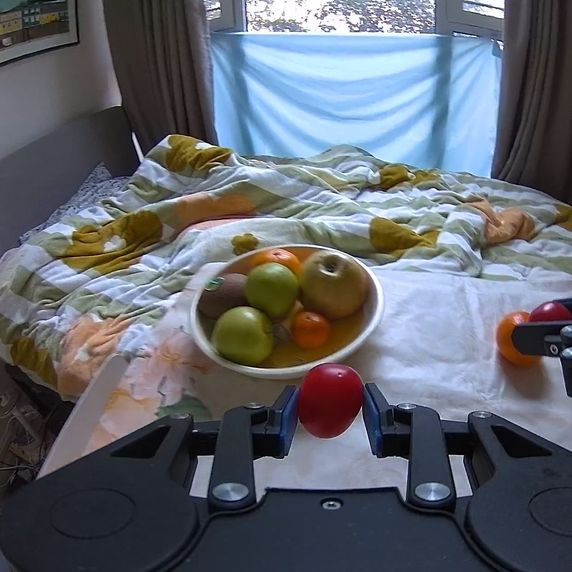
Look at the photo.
Quick check: width of the orange at (309, 327)? Measure in centimeters. Reply in plain English. Around 3.6 centimetres across.
Next, the distance between the kiwi at (222, 294) and the orange at (309, 327). Measure in centimeters. Reply in plain English. About 9.4 centimetres.
